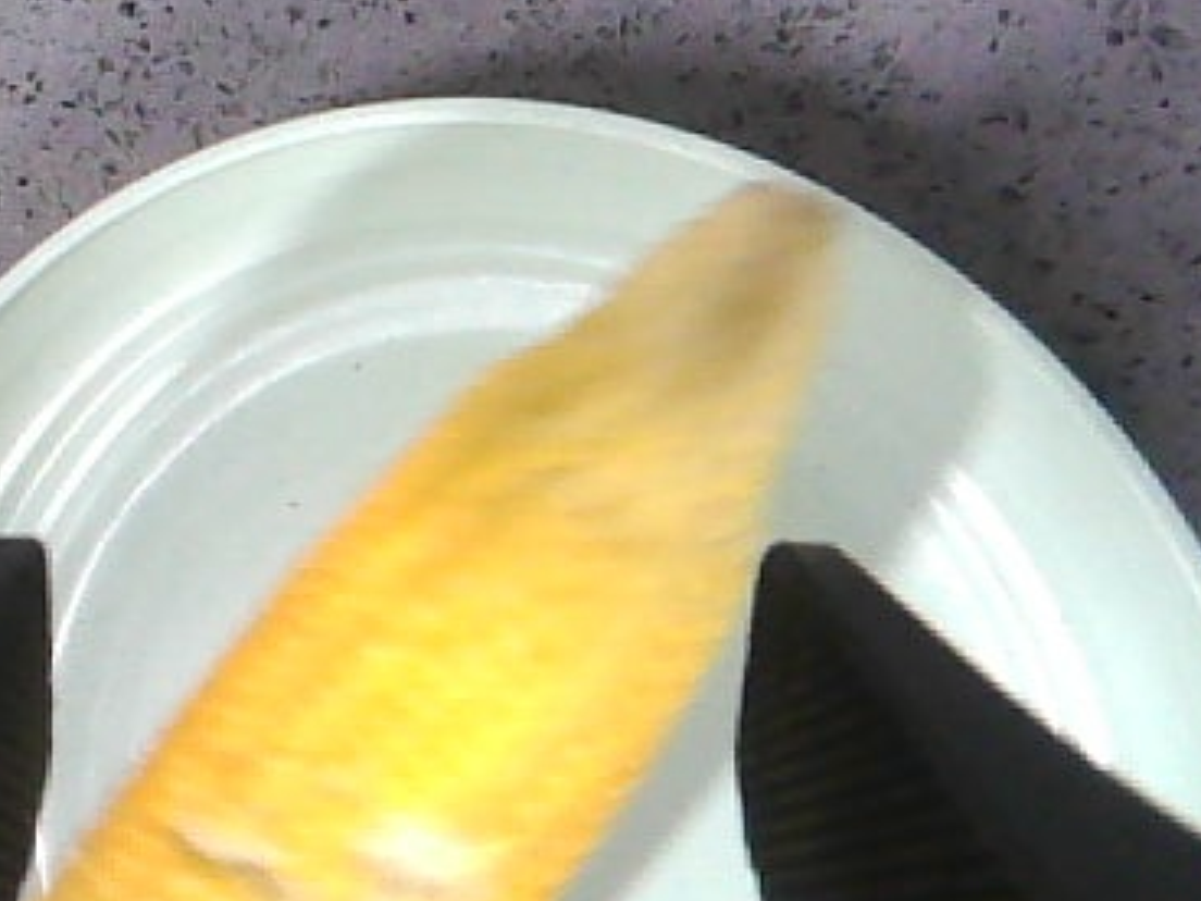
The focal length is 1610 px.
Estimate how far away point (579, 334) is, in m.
0.184
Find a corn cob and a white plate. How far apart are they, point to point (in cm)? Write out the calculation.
Corn cob: at (324, 869), depth ≈ 15.1 cm
White plate: at (194, 373), depth ≈ 23.6 cm
Difference across the image ≈ 4.7 cm
Depth difference = 23.6 − 15.1 = 8.5 cm
Straight-line distance = √(difference across the image² + depth difference²) = √(4.7² + 8.5²) = 9.7 cm
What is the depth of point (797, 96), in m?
0.225
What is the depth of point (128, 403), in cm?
23.8
